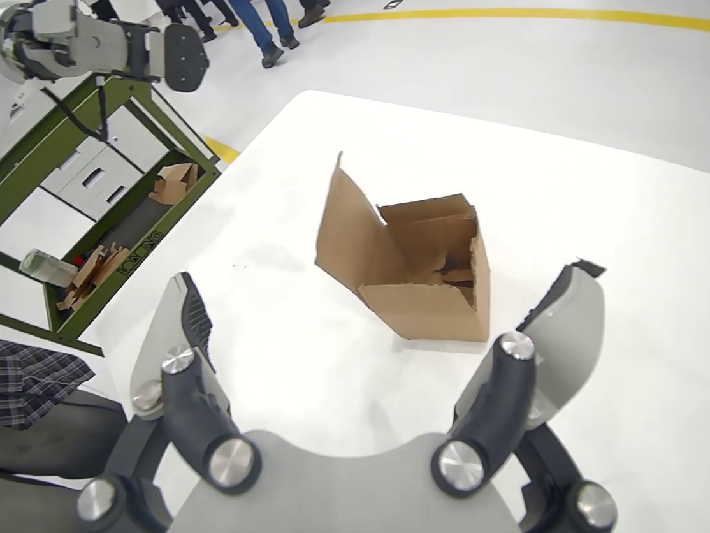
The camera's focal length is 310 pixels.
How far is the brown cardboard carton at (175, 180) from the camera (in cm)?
97.8
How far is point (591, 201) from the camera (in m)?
0.29
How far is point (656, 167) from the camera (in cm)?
28.2
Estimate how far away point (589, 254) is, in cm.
27.3
